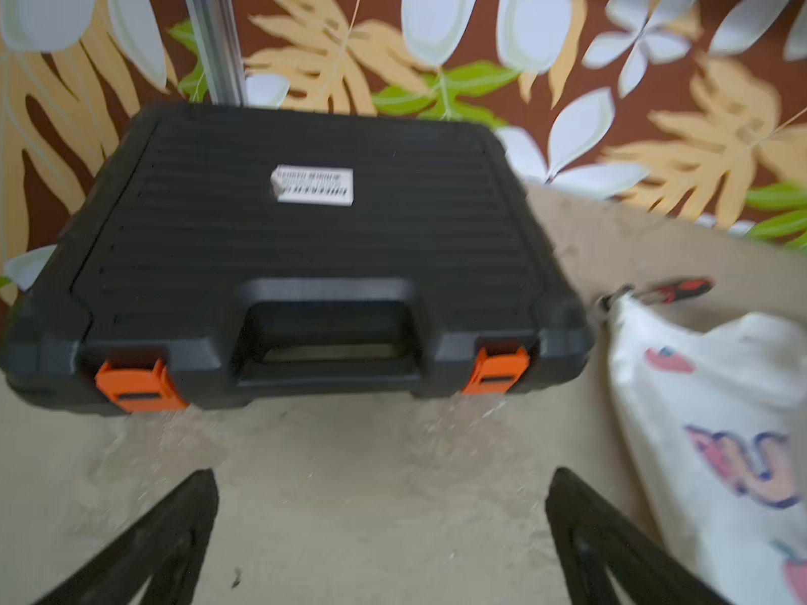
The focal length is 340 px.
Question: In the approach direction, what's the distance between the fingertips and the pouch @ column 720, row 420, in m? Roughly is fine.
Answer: The pouch @ column 720, row 420: 0.12 metres.

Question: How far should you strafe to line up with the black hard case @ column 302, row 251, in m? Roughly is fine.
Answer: About 0.06 metres to the left, I think.

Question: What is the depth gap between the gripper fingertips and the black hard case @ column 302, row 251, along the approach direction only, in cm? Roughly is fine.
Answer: 16 centimetres more.

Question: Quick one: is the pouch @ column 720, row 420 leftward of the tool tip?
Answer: No

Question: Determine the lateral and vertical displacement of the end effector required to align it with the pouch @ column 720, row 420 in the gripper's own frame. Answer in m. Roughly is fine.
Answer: Move the gripper 0.24 metres to the right and 0.10 metres down.

